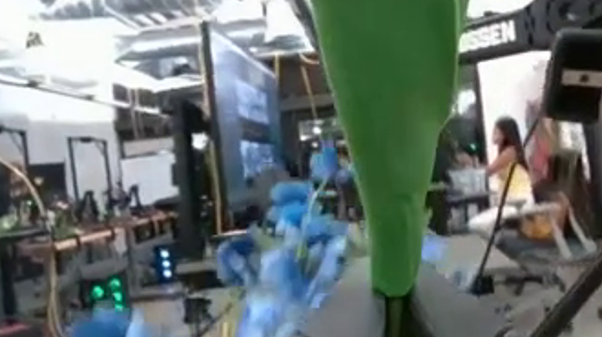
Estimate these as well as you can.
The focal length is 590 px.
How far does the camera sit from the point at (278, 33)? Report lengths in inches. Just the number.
216.8
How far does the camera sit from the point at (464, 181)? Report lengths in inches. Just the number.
151.9
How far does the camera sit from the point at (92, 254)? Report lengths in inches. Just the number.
206.7
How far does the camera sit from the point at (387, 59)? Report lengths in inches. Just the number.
3.2
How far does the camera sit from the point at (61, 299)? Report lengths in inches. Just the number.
190.3
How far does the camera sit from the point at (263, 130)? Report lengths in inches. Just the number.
67.9
